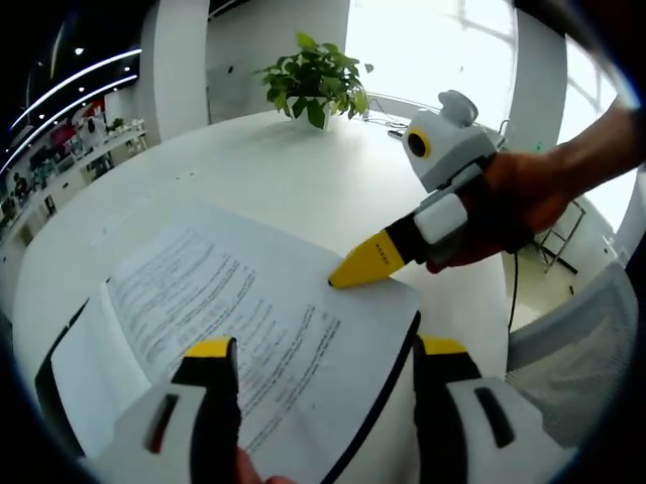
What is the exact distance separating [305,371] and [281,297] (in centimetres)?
6.8

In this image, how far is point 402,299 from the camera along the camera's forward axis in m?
0.18

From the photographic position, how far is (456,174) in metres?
0.14

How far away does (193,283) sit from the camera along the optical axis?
0.578 feet

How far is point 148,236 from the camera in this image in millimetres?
229

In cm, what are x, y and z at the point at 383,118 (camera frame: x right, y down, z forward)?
(36.7, -78.3, 114.9)

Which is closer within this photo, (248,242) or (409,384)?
(409,384)

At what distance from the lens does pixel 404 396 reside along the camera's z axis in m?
0.12

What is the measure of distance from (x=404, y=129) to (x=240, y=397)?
1157 millimetres

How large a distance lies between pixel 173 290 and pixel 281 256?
0.392 ft

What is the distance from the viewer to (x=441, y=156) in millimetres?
141

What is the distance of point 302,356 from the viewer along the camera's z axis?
0.14m

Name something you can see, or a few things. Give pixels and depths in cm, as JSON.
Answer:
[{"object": "folder", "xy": [389, 387], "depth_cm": 12.7}, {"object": "printed page", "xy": [223, 292], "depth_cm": 17.4}]

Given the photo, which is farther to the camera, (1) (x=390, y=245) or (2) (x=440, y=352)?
(1) (x=390, y=245)

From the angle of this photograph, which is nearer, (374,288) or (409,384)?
(409,384)

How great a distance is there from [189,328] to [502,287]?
351 mm

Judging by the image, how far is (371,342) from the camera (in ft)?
0.48

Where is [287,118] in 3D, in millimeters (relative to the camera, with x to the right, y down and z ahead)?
(-186, -606, 905)
